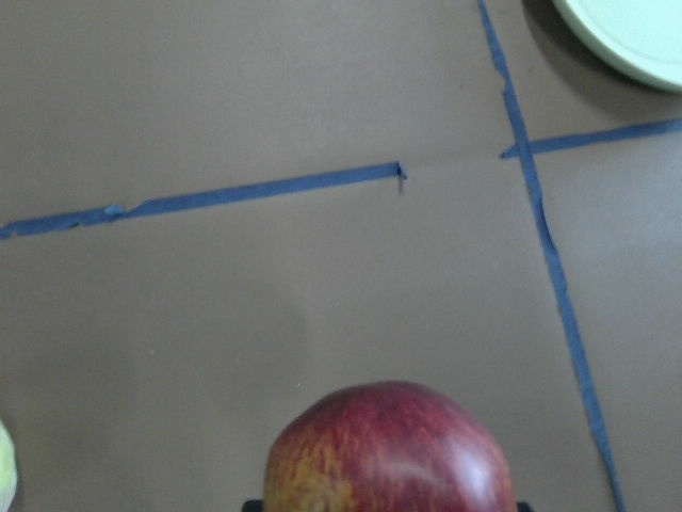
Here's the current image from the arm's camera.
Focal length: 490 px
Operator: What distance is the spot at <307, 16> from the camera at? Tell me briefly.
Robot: Roughly 34.8 cm from the viewpoint.
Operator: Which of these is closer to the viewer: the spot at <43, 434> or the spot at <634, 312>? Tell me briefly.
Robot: The spot at <43, 434> is in front.
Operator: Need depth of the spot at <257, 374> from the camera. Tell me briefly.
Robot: Maybe 29.9 cm.
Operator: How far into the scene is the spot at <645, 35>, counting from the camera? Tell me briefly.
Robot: 36.9 cm from the camera.
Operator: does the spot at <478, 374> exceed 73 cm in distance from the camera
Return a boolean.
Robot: false
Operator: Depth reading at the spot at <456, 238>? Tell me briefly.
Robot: Looks like 33.0 cm.
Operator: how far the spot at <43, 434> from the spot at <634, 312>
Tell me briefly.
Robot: About 37.9 cm, straight-line.
